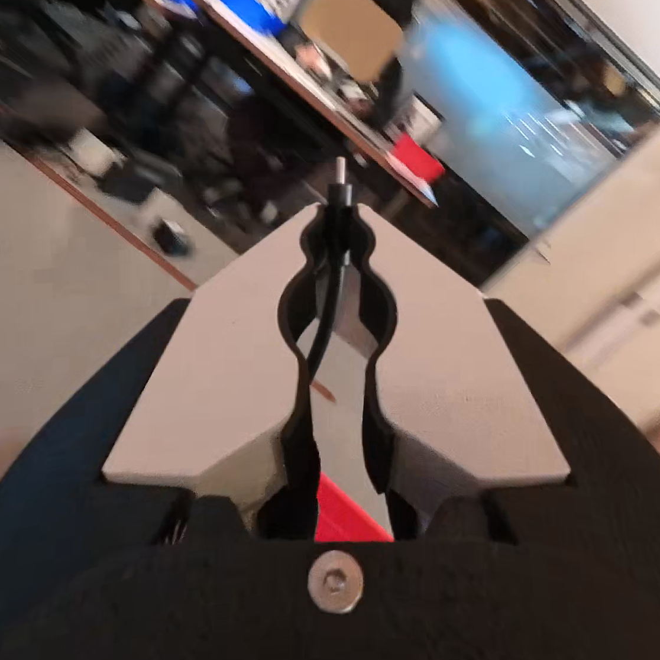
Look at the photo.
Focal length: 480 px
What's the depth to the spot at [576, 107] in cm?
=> 346.2 centimetres
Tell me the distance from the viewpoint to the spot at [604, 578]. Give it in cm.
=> 5.9 centimetres
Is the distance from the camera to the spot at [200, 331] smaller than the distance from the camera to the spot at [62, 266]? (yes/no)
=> yes
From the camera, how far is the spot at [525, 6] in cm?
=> 320.3 centimetres
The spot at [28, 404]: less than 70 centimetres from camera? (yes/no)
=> yes
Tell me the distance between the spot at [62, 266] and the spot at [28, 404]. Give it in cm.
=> 18.1 centimetres
